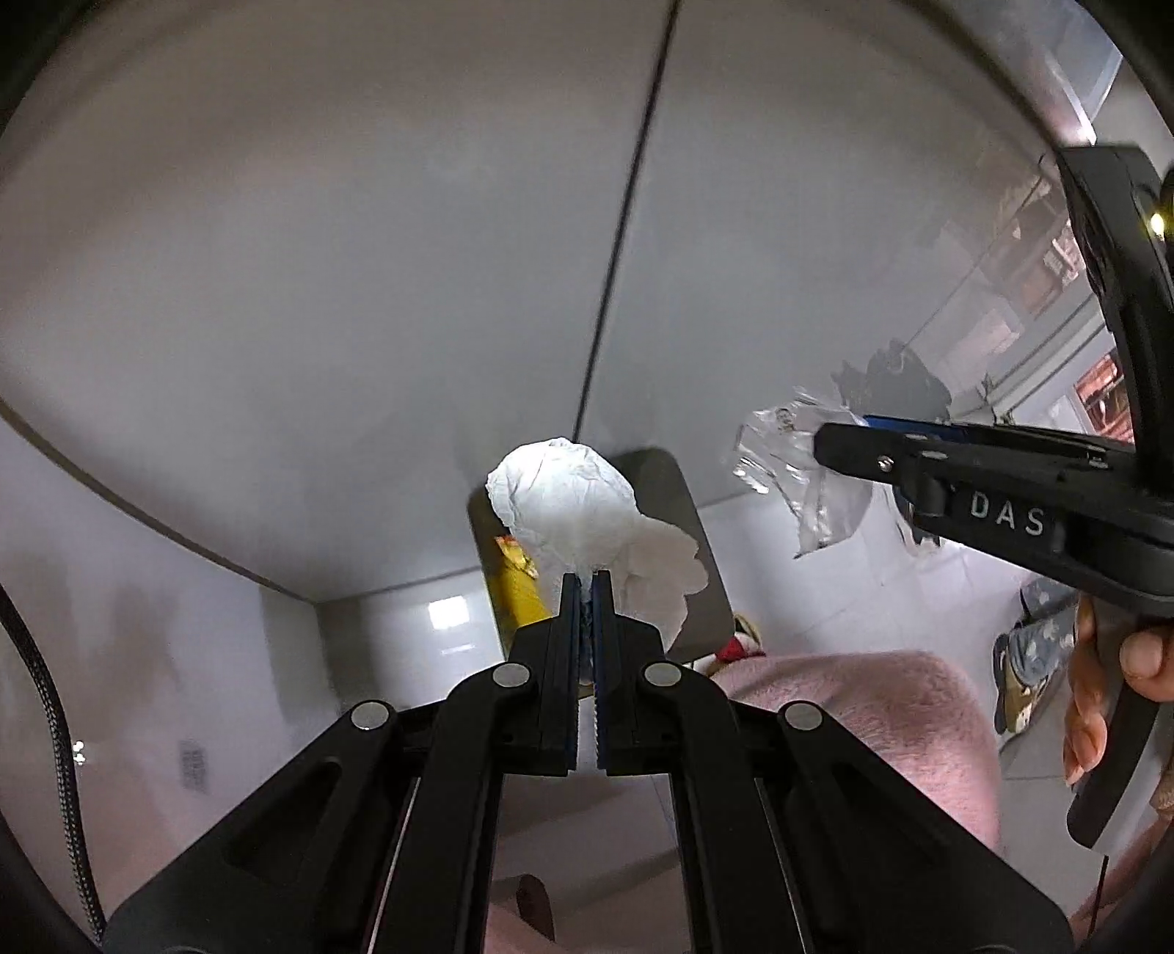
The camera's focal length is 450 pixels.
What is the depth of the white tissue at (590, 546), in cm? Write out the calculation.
Physical size ≈ 7.5 cm
Edge pixels: (500, 464), (680, 627)
Size in pixels = √((680 - 500)² + (627 - 464)²) = 243 px
Depth = focal length × physical size / size in pixels = 450 × 7.5 / 243 = 13.9 cm
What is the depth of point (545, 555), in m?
0.126
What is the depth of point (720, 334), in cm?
28.6
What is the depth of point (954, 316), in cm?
34.9
